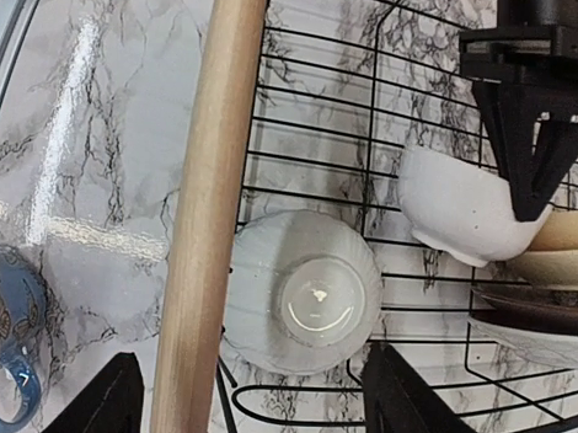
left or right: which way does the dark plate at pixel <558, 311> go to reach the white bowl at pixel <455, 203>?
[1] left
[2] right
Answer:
[1] left
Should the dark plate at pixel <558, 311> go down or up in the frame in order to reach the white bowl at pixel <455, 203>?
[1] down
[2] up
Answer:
[2] up
